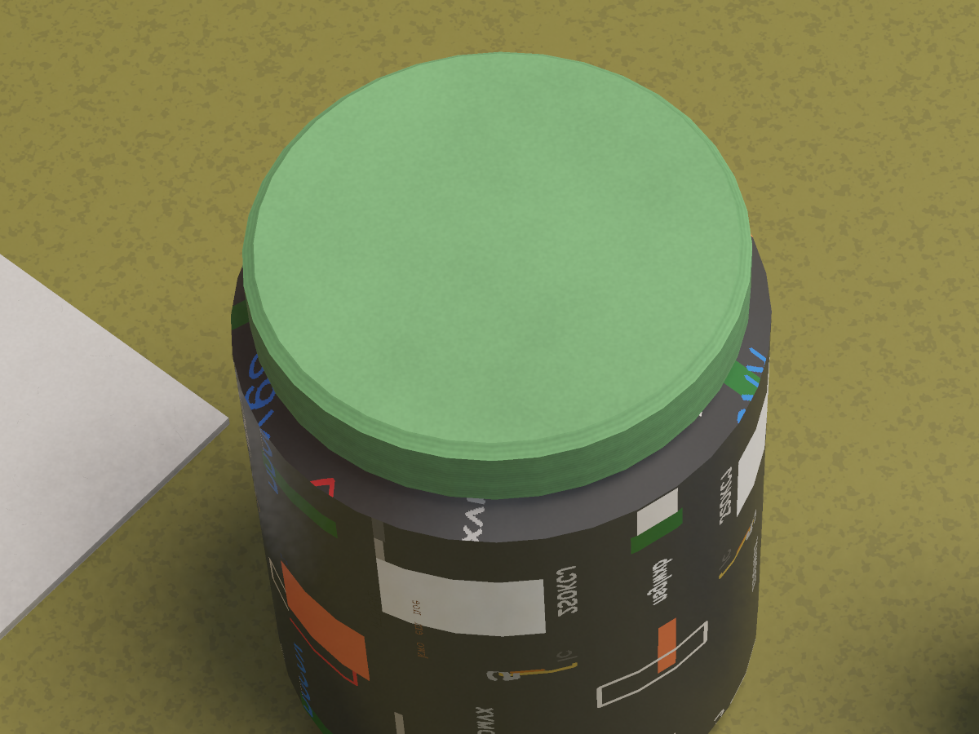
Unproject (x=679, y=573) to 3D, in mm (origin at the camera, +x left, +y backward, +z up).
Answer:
(-32, -602, -34)

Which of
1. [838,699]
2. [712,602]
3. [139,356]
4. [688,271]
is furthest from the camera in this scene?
[139,356]

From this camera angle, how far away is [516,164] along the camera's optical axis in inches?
23.31

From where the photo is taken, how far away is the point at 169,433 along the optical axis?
0.705m

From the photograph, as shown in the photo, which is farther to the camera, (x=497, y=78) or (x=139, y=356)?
(x=139, y=356)

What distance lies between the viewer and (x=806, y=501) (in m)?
0.693

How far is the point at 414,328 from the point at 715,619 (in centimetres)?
8.9

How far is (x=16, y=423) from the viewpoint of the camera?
0.707 m

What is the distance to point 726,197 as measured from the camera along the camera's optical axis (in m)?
0.587

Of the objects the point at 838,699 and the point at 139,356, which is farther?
the point at 139,356

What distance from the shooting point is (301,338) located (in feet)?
1.882

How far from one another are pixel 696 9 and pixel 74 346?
15.2cm

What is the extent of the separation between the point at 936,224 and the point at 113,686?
7.51 inches

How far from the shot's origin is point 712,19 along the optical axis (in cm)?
76.3

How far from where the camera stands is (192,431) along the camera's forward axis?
2.312ft

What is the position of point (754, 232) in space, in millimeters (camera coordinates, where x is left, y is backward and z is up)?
(-53, -730, 27)

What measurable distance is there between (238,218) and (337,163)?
0.479ft

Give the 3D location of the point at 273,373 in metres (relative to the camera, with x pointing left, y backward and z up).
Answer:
(0.034, -0.578, -0.001)

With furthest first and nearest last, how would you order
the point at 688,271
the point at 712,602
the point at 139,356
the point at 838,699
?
the point at 139,356, the point at 838,699, the point at 712,602, the point at 688,271

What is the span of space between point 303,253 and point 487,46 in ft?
0.612

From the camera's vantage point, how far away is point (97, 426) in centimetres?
70.6

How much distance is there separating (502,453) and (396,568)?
0.037 m
